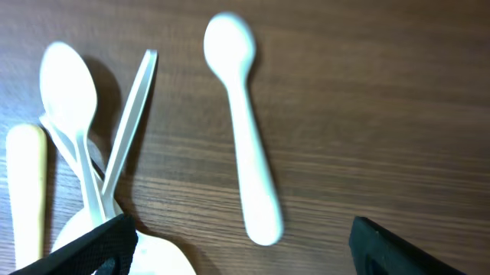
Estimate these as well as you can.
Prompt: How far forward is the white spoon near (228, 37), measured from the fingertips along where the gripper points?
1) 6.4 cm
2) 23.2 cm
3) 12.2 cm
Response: 3) 12.2 cm

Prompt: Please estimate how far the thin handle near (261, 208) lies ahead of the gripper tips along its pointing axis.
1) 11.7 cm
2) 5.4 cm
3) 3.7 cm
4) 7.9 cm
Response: 2) 5.4 cm

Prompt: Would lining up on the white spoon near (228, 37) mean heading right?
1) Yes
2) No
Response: 2) No

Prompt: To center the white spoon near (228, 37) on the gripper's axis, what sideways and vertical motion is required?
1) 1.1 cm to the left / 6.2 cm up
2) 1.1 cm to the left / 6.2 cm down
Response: 1) 1.1 cm to the left / 6.2 cm up

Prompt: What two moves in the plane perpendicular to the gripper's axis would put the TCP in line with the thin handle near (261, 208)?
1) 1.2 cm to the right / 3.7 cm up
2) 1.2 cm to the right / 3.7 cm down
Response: 2) 1.2 cm to the right / 3.7 cm down

